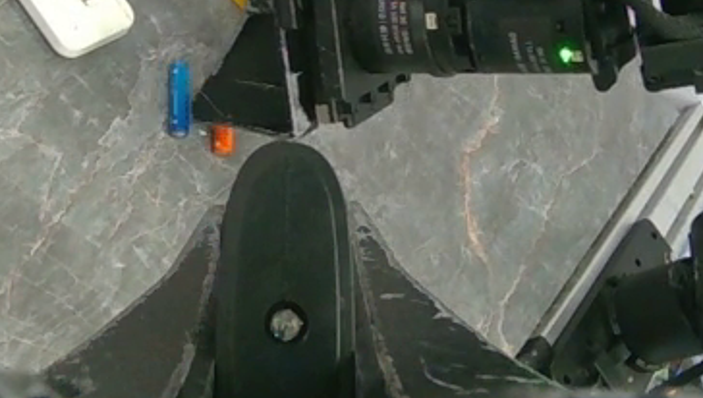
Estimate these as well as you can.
Distance of point x=174, y=95 relative to point x=74, y=219 in millimetres? No need to be exact. Just the number.

90

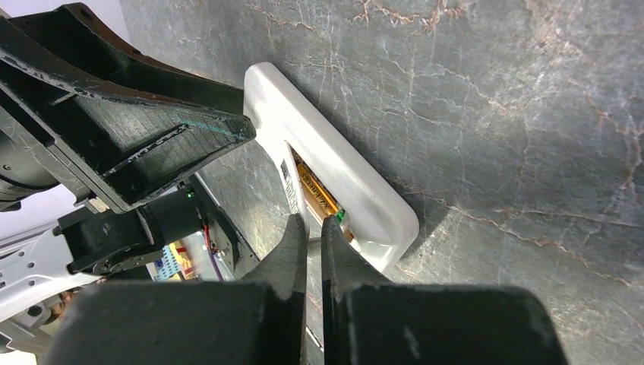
Distance of point x=268, y=30 relative to point x=386, y=70 in millimetres? No need to be exact. Just the number.

87

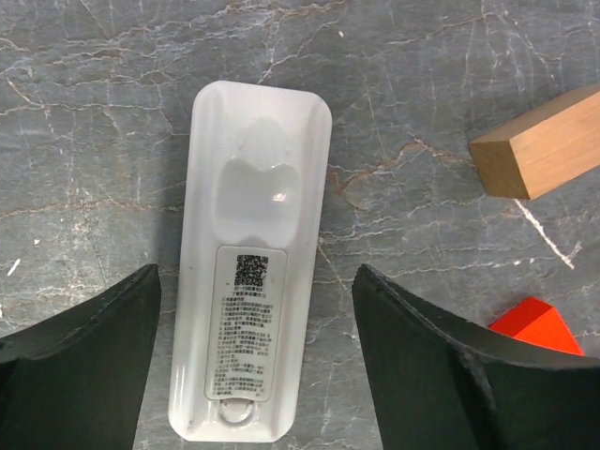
Distance of point x=234, y=316 relative to point x=434, y=432 in millimetres? No need to be exact. Just the number.

75

